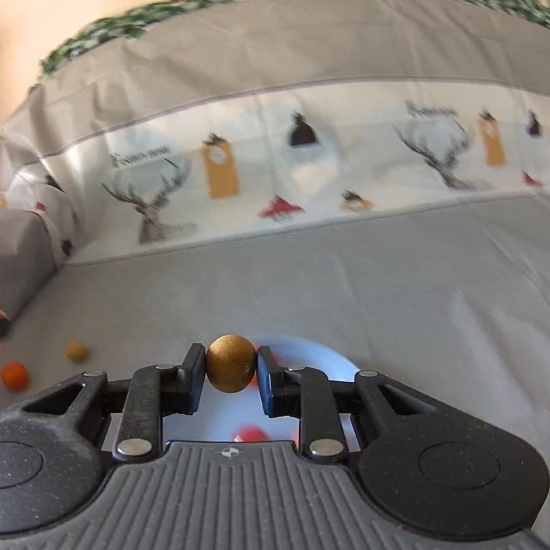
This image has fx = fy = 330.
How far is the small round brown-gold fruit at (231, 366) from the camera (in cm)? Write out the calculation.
Actual size ≈ 2.5 cm
Opposite edges: (231, 334), (231, 393)
Apparent size = 393 − 334 = 59 px
Distance = focal length × actual size ÷ apparent size = 330 × 2.5 ÷ 59 = 14.0 cm
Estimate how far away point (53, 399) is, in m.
0.07
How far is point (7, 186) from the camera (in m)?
0.63
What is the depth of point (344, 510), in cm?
3.8
